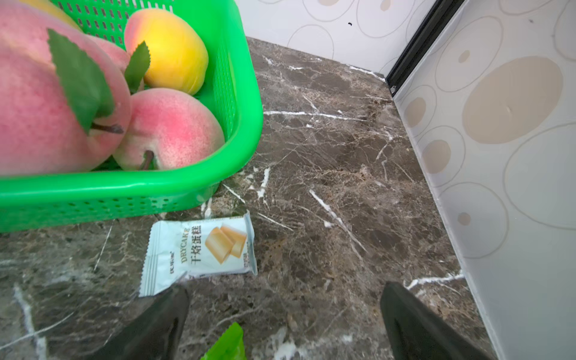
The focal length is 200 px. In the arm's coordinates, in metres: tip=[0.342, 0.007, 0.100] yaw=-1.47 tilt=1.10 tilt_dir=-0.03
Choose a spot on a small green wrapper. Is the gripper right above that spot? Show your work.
Small green wrapper: pixel (224, 346)
Spot straight below the gripper: (262, 310)
Gap right in the picture ≈ -0.026 m
Gap up in the picture ≈ -0.021 m
Picture right, in the arm's axes = (cos(yaw), sin(yaw)) = (cos(-1.47), sin(-1.47)) = (0.101, -0.995)
Picture up, in the arm's axes = (-sin(yaw), cos(yaw)) = (0.995, 0.101)
Move = gap right × picture right + gap up × picture up = -0.026 × (0.101, -0.995) + (-0.021) × (0.995, 0.101) = (-0.024, 0.024) m
Target = tip + move = (0.342, 0.007) + (-0.024, 0.024) = (0.318, 0.031) m
Distance to move = √((-0.024)² + 0.024²) = 0.034 m
Lined up (within 0.02 m)? 0.034 ≥ 0.02, so no
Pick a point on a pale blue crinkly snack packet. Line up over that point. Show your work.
Pale blue crinkly snack packet: pixel (199, 249)
Spot straight below the gripper: (262, 310)
Gap right in the picture ≈ -0.057 m
Gap up in the picture ≈ 0.037 m
Picture right, in the arm's axes = (cos(yaw), sin(yaw)) = (cos(-1.47), sin(-1.47)) = (0.101, -0.995)
Picture up, in the arm's axes = (-sin(yaw), cos(yaw)) = (0.995, 0.101)
Move = gap right × picture right + gap up × picture up = -0.057 × (0.101, -0.995) + 0.037 × (0.995, 0.101) = (0.031, 0.060) m
Target = tip + move = (0.342, 0.007) + (0.031, 0.060) = (0.373, 0.067) m
Distance to move = √(0.031² + 0.060²) = 0.068 m
Lined up to begin with (within 0.02 m)? 0.068 ≥ 0.02, so no
